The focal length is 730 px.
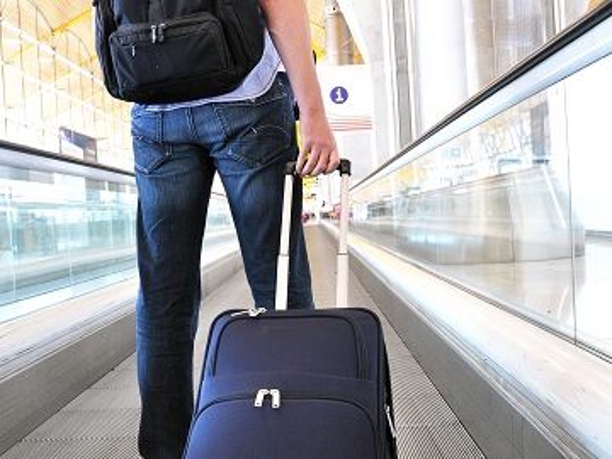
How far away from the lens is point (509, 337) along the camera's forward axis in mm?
2301

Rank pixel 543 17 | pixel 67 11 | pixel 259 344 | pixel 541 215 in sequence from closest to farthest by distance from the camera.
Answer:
pixel 259 344, pixel 541 215, pixel 543 17, pixel 67 11

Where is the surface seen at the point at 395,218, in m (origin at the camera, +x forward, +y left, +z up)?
(7.73, -0.94, 0.12)

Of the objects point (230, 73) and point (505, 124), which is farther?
point (505, 124)

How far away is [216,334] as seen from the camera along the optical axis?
1539 mm

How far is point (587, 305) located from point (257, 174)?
3.42 feet

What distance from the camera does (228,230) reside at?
1325 cm

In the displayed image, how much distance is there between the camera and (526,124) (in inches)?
105

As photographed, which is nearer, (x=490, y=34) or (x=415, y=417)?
(x=415, y=417)

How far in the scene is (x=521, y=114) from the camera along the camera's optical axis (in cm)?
267

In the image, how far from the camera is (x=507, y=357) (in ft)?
6.89

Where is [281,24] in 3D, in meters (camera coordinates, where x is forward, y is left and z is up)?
(1.76, 0.06, 0.49)

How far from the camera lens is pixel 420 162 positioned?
17.9 feet

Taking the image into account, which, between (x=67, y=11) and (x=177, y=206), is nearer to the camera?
(x=177, y=206)

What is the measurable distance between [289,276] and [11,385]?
1185 mm

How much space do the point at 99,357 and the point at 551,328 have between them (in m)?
2.17

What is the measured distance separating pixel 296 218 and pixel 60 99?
34.6 m

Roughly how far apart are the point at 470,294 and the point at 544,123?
4.21 ft

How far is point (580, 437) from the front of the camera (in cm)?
146

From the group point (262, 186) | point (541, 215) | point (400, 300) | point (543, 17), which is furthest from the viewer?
point (543, 17)

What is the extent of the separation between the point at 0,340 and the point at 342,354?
6.21ft

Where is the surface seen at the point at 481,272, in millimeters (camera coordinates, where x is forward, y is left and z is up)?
(3496, -832, -205)

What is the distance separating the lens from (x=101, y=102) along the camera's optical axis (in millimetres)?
40056
